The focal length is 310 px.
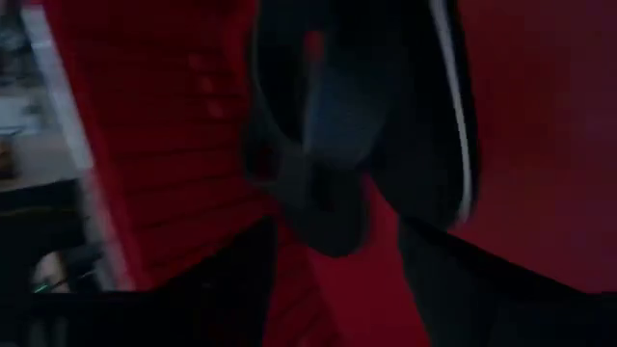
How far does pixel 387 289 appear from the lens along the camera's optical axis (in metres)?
0.328

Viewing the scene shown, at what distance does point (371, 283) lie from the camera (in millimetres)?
339

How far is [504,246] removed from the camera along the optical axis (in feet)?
0.861

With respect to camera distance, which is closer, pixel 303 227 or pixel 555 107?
pixel 555 107

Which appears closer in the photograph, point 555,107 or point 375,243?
point 555,107

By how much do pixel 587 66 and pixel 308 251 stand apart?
308 mm

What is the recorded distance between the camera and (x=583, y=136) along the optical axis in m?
0.219

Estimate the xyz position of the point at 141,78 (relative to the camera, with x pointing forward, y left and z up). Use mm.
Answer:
(307, 168, 97)

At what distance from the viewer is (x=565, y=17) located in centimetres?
21.5

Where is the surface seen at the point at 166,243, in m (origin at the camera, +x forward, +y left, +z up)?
(0.277, 0.129, -0.060)

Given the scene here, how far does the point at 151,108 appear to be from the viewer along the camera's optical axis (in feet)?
1.007

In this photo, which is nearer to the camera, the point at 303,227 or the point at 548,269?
the point at 548,269

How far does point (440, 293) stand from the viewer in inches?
3.10

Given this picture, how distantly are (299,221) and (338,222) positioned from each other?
0.156 feet

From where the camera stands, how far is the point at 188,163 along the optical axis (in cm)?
31.6

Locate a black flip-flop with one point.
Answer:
(357,125)

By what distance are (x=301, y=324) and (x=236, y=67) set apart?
313 millimetres

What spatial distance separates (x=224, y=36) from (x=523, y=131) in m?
0.331
